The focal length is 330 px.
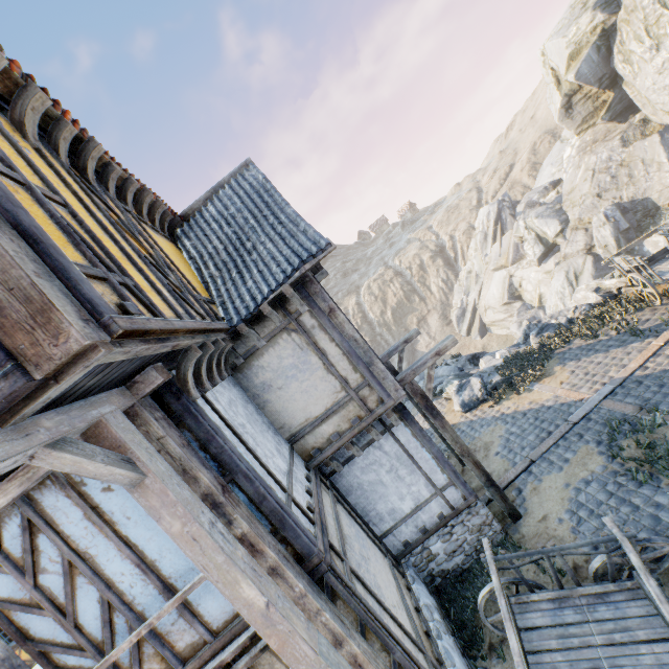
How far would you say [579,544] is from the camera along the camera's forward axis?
178 inches

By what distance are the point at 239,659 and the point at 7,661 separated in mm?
2335

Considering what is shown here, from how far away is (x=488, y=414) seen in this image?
36.8 ft

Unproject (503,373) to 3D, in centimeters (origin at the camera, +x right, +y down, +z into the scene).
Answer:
(603, 140, 1195)

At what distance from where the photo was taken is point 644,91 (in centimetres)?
2308

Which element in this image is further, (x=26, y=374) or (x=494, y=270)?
(x=494, y=270)

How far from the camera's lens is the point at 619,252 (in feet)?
35.4

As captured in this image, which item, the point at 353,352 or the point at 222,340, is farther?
the point at 353,352

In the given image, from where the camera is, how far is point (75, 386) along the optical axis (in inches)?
92.9

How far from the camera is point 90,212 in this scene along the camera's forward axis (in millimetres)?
3484

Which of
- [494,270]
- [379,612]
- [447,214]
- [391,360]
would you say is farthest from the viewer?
[447,214]

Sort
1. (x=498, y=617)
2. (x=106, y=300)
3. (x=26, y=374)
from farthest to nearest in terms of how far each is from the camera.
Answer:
(x=498, y=617) → (x=106, y=300) → (x=26, y=374)

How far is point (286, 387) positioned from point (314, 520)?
2.38 meters

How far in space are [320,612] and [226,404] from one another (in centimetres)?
277

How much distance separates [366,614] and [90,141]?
691cm

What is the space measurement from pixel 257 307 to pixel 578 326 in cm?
1145

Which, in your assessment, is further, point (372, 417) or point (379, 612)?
point (372, 417)

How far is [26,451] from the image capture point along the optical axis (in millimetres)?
1974

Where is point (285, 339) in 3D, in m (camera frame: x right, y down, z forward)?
(-0.90, 0.09, 6.19)

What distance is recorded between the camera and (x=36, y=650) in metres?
3.63

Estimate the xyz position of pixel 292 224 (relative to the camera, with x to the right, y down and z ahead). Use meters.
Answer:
(-0.80, -2.10, 6.36)

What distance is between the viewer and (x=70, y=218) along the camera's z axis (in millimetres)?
2898

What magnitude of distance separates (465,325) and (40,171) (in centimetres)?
4299
